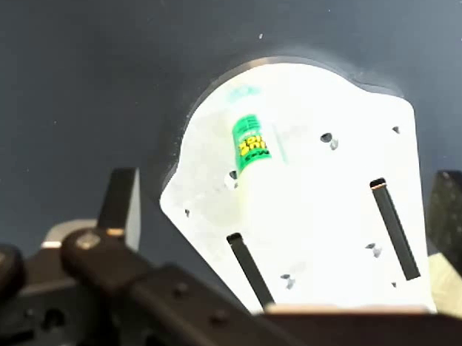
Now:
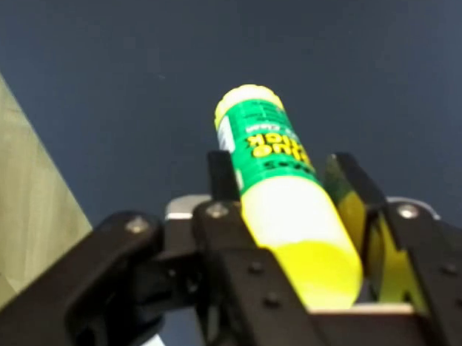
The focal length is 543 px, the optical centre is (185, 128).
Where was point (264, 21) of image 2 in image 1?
out of view
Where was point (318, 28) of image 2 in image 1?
out of view
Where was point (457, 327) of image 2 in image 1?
on the gripper
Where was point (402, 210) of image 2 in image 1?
on the gripper
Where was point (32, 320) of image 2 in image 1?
on the gripper
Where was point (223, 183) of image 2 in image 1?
on the gripper
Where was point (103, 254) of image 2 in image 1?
on the gripper
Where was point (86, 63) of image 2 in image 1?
out of view
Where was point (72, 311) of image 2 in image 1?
on the gripper
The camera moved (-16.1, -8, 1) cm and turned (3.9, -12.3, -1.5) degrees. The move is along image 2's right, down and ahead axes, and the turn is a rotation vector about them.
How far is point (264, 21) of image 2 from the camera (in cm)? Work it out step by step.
Same point in image 1: out of view, so can't triangulate
Depth by eye ≈ 36.3 cm
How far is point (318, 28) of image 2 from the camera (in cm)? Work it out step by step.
Same point in image 1: out of view, so can't triangulate
Depth by eye ≈ 35.6 cm
